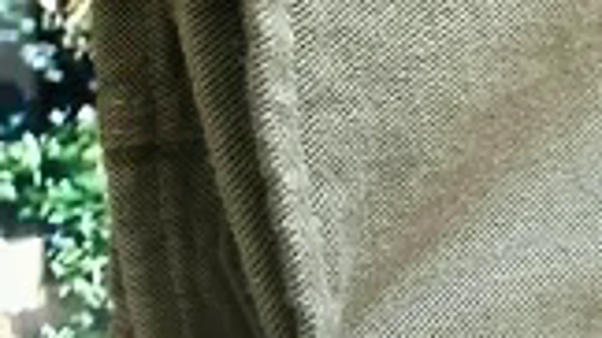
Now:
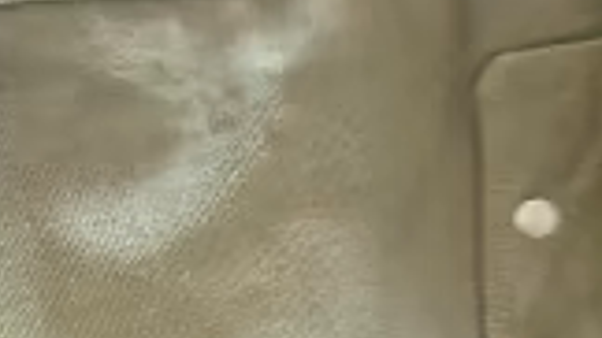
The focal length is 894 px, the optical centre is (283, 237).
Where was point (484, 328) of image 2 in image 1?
out of view
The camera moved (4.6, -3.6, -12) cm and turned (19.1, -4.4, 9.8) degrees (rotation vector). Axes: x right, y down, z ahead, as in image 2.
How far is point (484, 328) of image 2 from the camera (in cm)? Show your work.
In image 1: out of view, so can't triangulate
Estimated depth ≈ 24.9 cm
